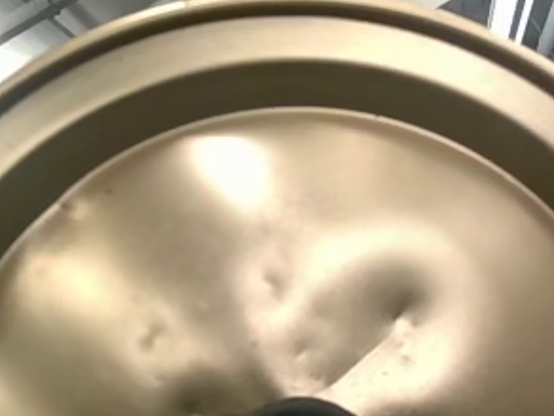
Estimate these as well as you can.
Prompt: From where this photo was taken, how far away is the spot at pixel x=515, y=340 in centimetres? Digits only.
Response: 14.3

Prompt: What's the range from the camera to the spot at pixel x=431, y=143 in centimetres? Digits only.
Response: 15.4

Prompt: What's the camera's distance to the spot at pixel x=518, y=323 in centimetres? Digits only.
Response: 14.4

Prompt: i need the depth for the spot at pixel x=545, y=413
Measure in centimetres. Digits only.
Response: 14.0

